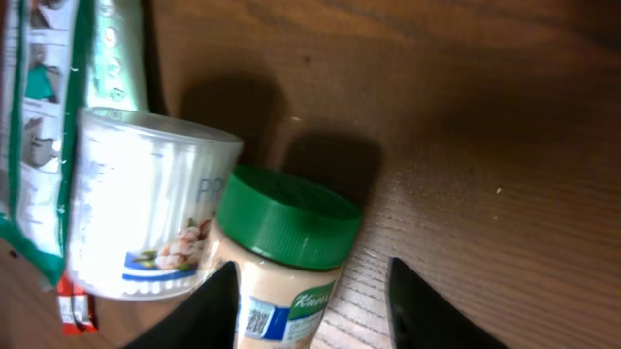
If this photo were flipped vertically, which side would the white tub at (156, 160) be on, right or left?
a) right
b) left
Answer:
b)
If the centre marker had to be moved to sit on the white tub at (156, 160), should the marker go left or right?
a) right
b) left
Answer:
b)
